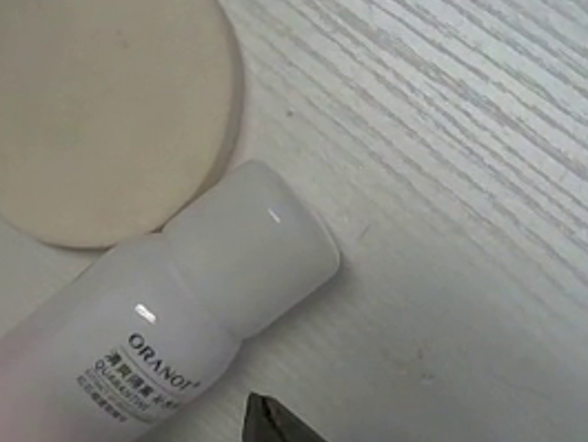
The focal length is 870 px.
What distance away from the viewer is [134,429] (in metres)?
0.218

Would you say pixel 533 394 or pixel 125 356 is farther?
pixel 533 394

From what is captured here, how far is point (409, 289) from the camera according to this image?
0.237 meters

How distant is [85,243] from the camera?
0.795 ft

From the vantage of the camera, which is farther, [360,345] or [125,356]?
[360,345]

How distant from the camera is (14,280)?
25.9cm

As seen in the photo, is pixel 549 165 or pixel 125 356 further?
pixel 549 165

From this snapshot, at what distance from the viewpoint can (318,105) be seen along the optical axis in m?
0.244

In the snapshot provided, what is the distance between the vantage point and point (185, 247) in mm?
213

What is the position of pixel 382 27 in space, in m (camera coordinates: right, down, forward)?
(0.022, -0.050, 0.241)

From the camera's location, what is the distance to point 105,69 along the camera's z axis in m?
0.243

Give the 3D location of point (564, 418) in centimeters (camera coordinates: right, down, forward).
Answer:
(6.7, 5.0, 22.9)

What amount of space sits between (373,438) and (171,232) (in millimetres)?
79

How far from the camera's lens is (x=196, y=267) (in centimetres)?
21.0

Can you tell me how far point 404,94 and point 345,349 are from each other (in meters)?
0.069

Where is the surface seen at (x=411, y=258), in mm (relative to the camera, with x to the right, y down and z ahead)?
(30, 10, 238)

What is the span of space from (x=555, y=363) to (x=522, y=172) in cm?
4.9

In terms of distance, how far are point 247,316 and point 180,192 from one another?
0.144ft

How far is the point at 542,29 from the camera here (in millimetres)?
234

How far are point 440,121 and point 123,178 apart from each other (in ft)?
0.278

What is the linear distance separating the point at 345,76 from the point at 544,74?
4.9cm
